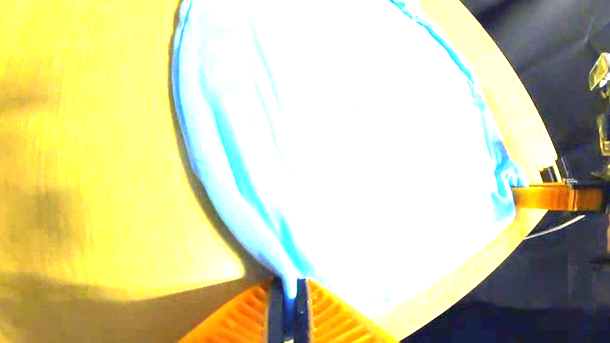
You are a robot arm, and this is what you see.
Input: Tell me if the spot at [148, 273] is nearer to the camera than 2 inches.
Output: no
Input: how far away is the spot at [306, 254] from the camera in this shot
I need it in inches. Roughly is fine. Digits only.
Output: 6
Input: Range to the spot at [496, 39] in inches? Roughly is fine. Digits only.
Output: 27
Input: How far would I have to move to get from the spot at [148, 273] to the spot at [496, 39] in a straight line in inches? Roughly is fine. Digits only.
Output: 40
